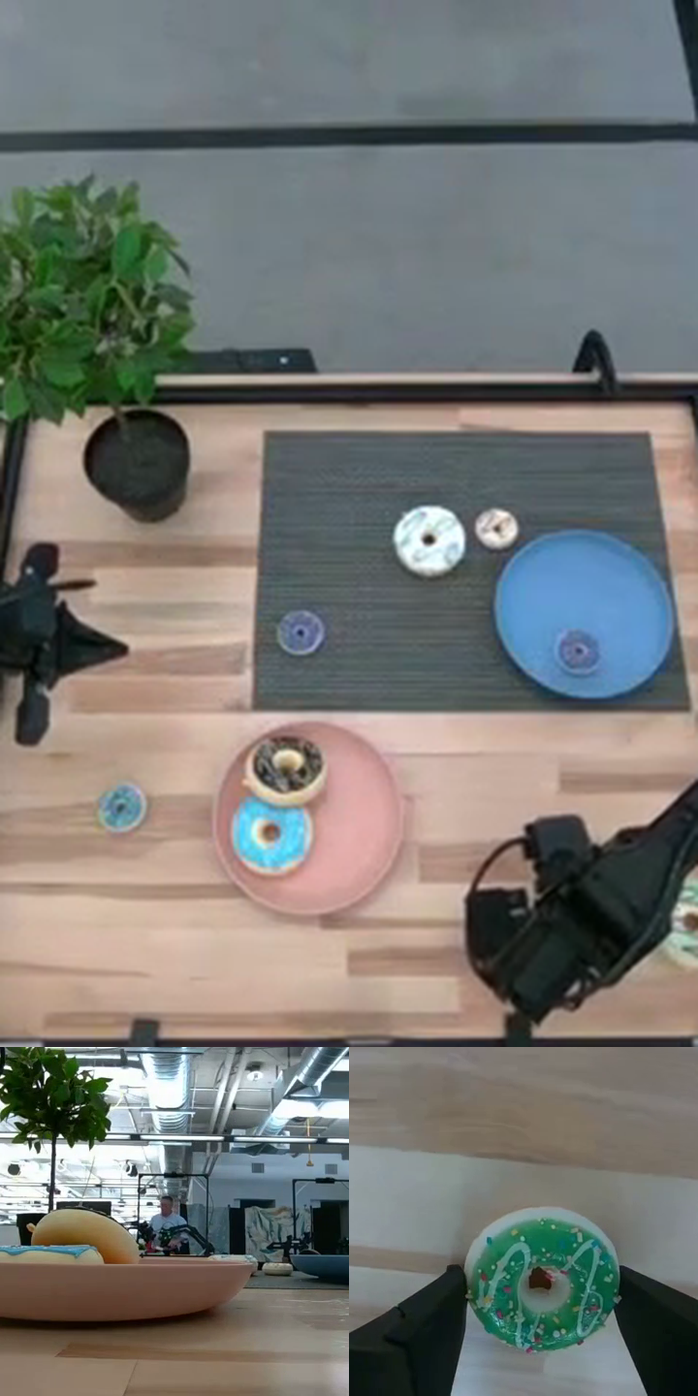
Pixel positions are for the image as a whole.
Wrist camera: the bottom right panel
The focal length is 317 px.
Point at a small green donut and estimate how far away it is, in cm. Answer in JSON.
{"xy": [544, 1309], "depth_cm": 9.1}
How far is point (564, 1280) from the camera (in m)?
0.09
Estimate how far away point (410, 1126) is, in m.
0.09
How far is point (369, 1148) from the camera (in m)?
0.10
